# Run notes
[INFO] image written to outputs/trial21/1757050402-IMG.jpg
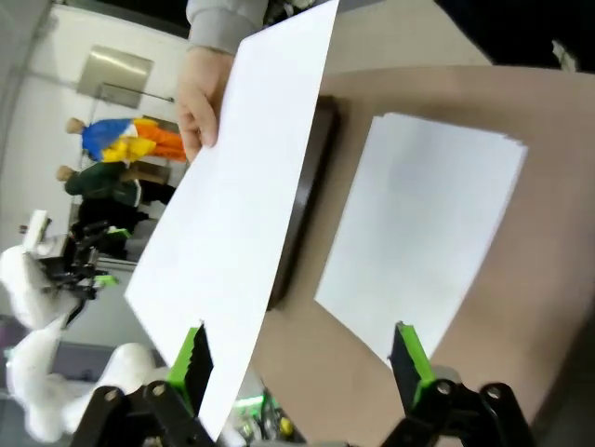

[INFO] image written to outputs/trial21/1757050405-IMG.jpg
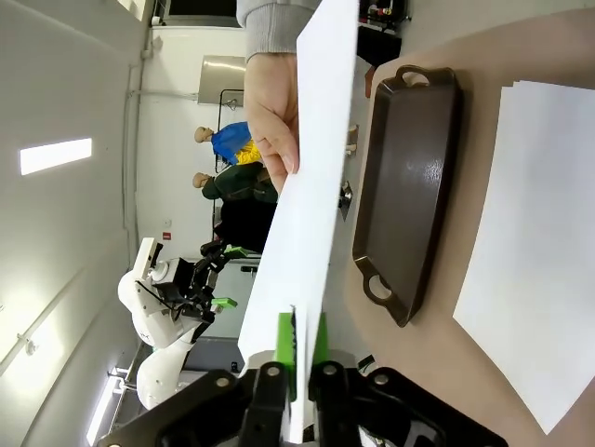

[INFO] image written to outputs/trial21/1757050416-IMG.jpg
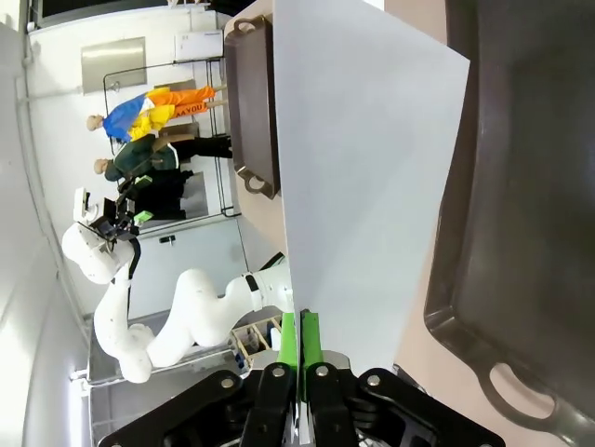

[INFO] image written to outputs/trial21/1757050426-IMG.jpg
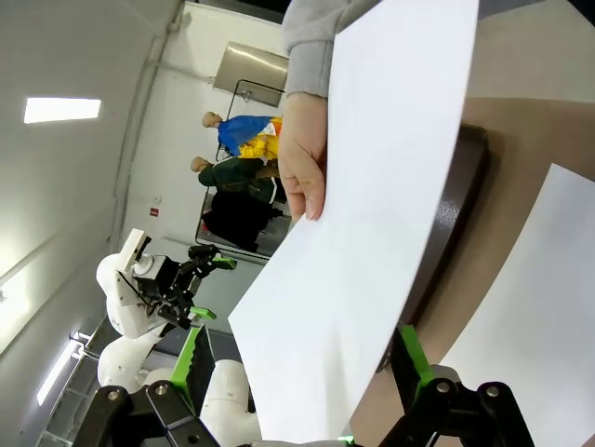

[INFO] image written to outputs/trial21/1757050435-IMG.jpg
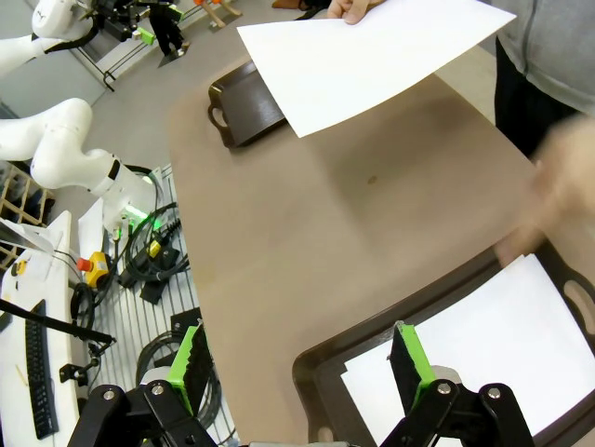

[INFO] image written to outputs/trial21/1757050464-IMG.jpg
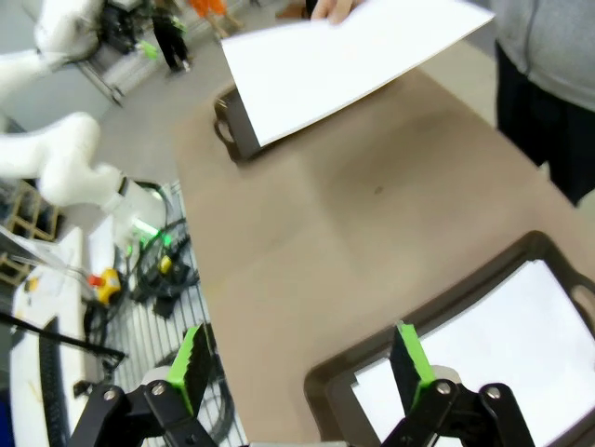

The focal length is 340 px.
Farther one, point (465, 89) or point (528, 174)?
point (465, 89)
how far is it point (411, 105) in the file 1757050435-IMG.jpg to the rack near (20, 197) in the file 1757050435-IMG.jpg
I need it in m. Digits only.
3.56
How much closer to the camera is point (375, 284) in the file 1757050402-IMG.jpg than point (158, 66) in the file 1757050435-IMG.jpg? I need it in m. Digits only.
2.76
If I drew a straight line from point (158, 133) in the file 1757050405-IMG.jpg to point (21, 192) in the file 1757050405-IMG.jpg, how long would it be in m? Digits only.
2.30
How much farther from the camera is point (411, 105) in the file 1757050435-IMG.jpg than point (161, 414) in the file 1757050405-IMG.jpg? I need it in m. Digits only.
0.50
